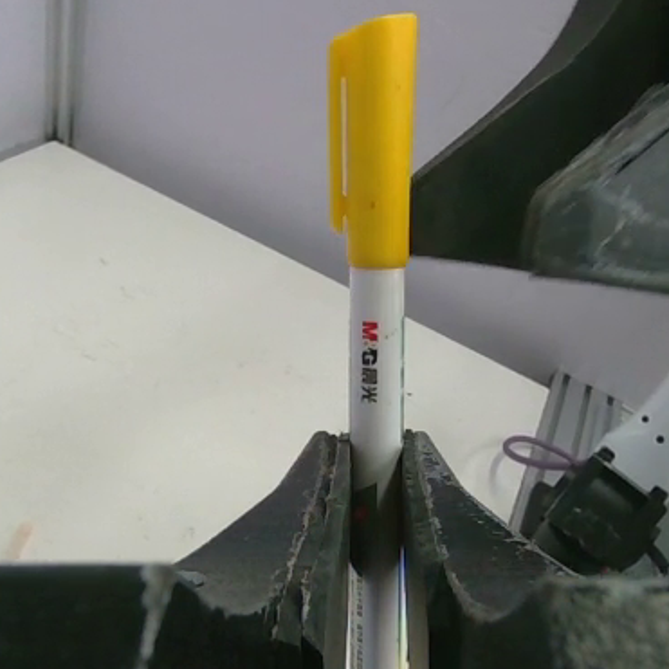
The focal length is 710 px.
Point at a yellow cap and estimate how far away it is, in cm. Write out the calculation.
Location: (374, 54)
Endpoints: (372, 20), (372, 267)
Apparent size = 267 - 20 = 247 px
Real size ~ 3.9 cm
Depth = focal length * real size / apparent size = 710 * 3.9 / 247 = 11.2 cm
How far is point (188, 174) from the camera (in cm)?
91.0
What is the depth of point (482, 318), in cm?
87.0
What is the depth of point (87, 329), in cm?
67.4
